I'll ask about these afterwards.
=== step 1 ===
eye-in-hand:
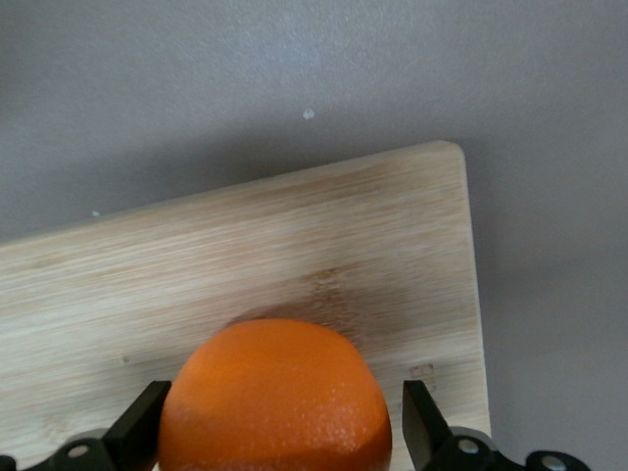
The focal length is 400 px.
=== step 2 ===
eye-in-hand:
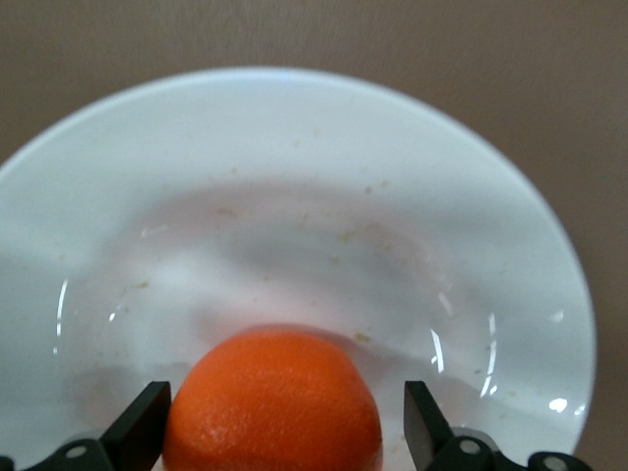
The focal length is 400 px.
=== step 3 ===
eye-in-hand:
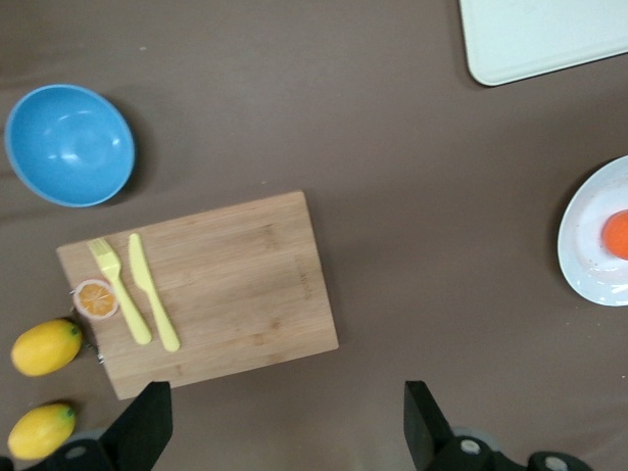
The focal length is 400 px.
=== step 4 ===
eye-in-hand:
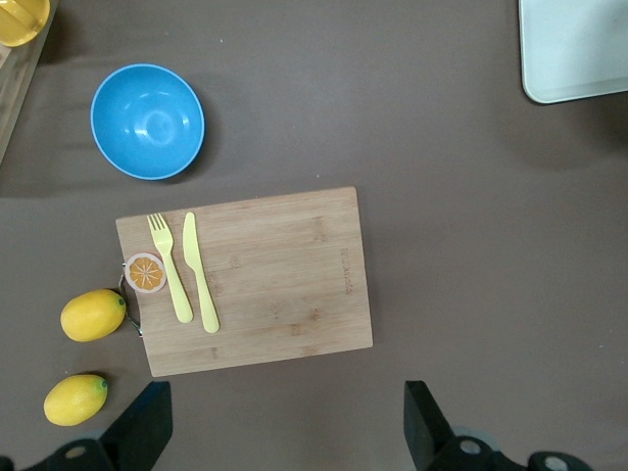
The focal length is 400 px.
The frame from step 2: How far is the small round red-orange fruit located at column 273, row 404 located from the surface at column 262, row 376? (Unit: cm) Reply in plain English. I get 0.9 centimetres.
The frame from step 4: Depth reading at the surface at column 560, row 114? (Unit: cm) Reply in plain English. Close to 54.8 centimetres.
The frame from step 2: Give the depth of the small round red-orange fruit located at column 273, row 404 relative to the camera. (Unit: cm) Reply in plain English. It's roughly 11.9 centimetres from the lens.
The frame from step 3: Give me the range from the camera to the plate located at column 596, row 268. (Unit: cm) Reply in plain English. Looks like 59.1 centimetres.
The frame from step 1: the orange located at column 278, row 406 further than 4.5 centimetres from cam yes
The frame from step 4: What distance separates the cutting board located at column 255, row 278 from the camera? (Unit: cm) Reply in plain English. 55.6 centimetres or so.
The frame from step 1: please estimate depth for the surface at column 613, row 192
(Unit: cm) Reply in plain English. 15.3 centimetres from the camera.
